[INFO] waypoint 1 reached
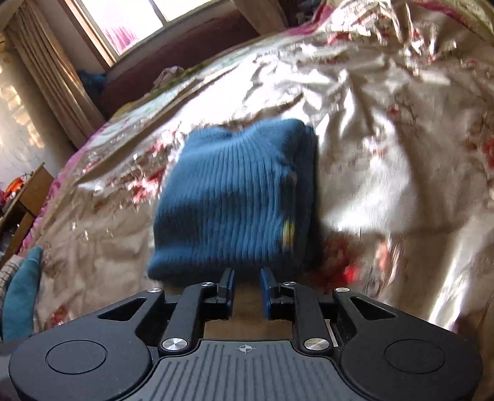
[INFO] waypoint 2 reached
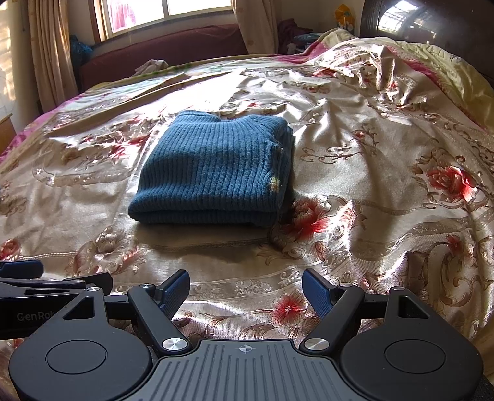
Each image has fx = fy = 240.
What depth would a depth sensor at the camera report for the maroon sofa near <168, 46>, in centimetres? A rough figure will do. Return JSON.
{"estimate_cm": 172}
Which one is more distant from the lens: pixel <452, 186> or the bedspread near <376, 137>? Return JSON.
{"estimate": "bedspread near <376, 137>"}
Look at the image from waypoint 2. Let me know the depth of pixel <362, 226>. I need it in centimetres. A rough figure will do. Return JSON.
{"estimate_cm": 19}
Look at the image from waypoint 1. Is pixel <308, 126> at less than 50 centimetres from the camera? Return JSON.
{"estimate": true}
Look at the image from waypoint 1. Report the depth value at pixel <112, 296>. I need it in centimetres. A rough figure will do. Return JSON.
{"estimate_cm": 26}
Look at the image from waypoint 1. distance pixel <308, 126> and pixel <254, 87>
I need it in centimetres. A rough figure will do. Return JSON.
{"estimate_cm": 29}
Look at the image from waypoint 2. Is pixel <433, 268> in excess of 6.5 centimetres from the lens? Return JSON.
{"estimate": true}
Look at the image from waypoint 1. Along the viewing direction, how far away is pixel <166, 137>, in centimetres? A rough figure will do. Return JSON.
{"estimate_cm": 53}
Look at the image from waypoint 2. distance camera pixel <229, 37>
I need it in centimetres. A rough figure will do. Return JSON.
{"estimate_cm": 174}
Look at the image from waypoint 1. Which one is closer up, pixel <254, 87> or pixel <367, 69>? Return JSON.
{"estimate": "pixel <367, 69>"}
